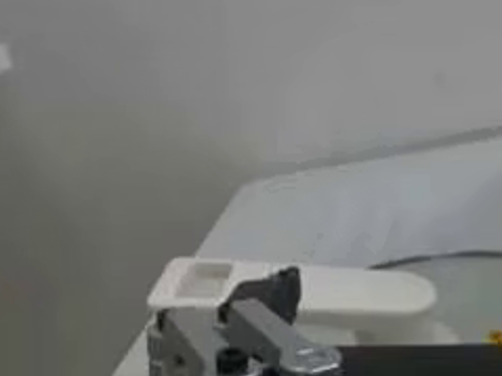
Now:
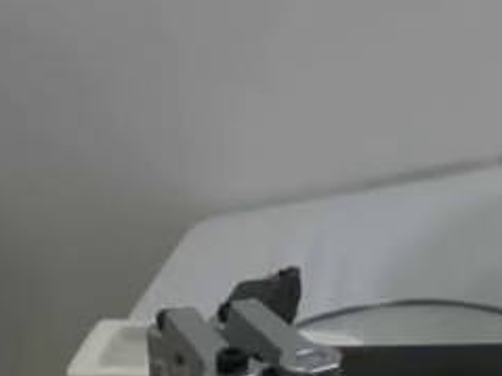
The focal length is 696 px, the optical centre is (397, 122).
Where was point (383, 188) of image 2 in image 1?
[432, 150]
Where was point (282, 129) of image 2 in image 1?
[333, 92]
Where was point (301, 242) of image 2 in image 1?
[352, 203]
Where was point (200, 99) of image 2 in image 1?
[253, 63]
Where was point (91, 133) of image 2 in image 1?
[147, 96]
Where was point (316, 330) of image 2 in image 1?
[372, 281]
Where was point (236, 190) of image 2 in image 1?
[287, 152]
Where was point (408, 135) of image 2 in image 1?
[457, 98]
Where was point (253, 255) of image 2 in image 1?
[302, 216]
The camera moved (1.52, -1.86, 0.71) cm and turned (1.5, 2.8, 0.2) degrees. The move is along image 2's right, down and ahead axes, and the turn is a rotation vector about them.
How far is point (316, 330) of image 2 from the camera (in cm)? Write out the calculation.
Match in image 1: (372, 281)
Lens distortion: small
With the camera's turn undone = (372, 281) rotated by (-1.5, -2.8, -0.2) degrees = (338, 301)
Disparity in y = 301 - 330 = -29 px
Pixels from centre = 301 - 122 = 179 px
Depth = (focal length × move down - pixels from centre × move ahead) / disparity = (696 × (-1.86) - 179 × 0.71) / (-29) = (-1294.56 - 127.09) / (-29) = -1421.65 / (-29) = 49.0 cm
